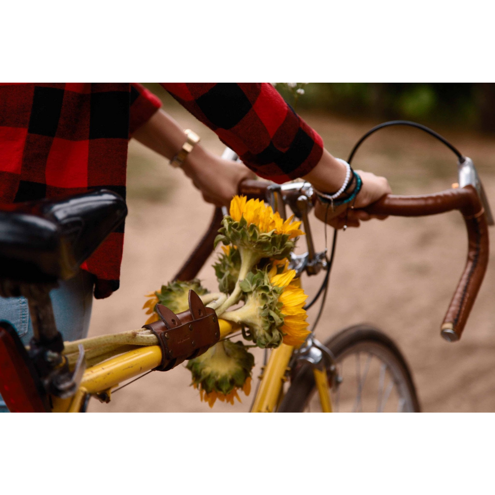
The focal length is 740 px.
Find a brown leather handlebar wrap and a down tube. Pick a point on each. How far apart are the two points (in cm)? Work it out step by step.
Brown leather handlebar wrap: at (473, 243), depth: about 106.1 cm
Down tube: at (272, 379), depth: about 111.6 cm
Offset across the image: about 35.1 cm
Depth offset = 111.6 - 106.1 = 5.5 cm
Straight-line distance = sqrt(offset across the image^2 + depth offset^2) = sqrt(35.1^2 + 5.5^2) = 35.5 cm
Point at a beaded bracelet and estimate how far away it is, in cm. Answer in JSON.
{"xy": [342, 201], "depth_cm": 100.3}
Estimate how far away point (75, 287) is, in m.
0.940
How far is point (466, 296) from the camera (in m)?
1.014
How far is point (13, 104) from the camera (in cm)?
87.3
